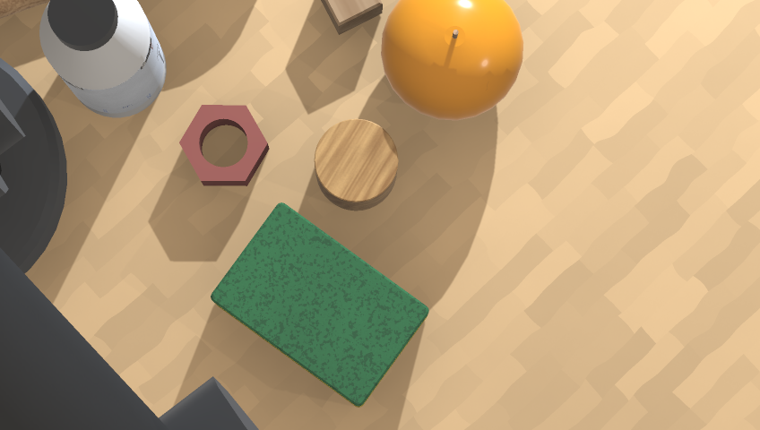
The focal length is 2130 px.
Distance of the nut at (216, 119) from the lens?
Approx. 1.066 m.
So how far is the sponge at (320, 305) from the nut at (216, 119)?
Approx. 0.109 m.
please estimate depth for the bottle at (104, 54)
Approx. 0.970 m.
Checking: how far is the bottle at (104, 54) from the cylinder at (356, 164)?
Approx. 0.145 m.
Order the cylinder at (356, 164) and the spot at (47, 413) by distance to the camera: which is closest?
The spot at (47, 413).
